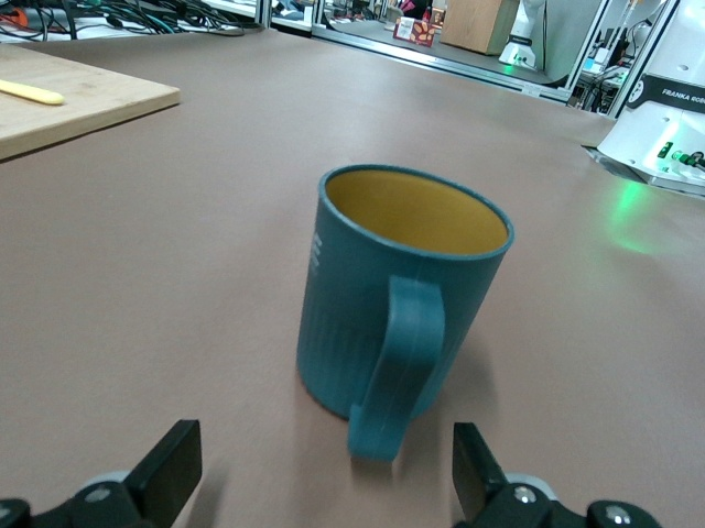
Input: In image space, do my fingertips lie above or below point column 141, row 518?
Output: above
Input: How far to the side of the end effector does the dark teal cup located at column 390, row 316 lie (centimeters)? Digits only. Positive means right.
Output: +2.1
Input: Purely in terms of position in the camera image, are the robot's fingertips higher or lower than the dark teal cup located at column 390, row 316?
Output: lower
